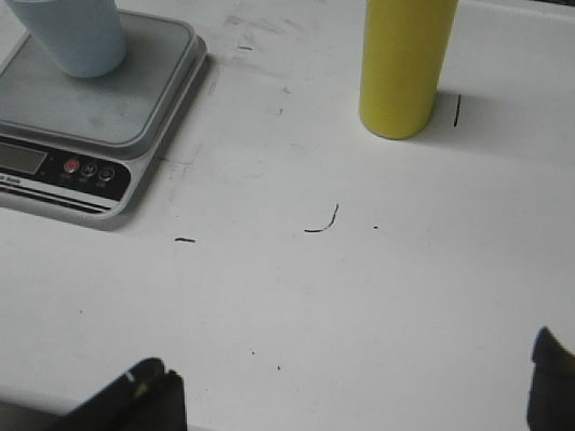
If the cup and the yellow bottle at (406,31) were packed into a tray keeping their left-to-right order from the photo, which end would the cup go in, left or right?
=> left
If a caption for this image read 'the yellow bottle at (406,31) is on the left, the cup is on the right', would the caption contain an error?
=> yes
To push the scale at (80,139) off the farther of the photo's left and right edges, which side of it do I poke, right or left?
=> left
